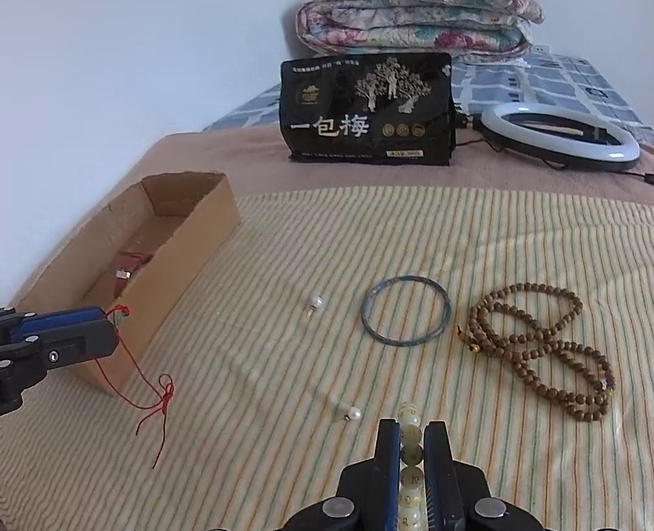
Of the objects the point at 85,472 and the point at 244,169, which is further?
the point at 244,169

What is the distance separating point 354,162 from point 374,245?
201 mm

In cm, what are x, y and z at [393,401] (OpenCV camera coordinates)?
(4.2, 8.8, 24.3)

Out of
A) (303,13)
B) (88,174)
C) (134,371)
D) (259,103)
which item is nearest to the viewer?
(134,371)

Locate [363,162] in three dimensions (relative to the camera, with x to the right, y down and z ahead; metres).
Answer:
(0.045, -0.142, 0.527)

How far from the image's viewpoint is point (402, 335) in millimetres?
283

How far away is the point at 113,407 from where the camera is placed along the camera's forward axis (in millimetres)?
289

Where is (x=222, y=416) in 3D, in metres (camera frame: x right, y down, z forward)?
(-0.078, 0.104, 0.262)

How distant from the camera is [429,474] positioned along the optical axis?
0.084m

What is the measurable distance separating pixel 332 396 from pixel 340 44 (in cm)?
118.1

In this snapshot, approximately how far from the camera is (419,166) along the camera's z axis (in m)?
0.494

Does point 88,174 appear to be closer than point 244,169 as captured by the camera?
No

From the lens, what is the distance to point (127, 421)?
275mm

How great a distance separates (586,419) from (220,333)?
0.287 metres

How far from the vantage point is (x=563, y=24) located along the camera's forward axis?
3.801ft

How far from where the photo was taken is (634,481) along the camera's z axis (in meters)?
0.153

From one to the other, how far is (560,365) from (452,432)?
94 mm

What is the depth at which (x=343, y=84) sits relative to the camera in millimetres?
489

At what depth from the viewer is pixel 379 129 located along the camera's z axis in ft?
1.606

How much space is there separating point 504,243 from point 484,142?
25.7 centimetres

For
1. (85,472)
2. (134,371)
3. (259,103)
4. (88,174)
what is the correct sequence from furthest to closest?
(259,103), (88,174), (134,371), (85,472)

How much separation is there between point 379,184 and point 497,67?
0.839 m

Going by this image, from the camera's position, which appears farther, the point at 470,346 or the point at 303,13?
the point at 303,13
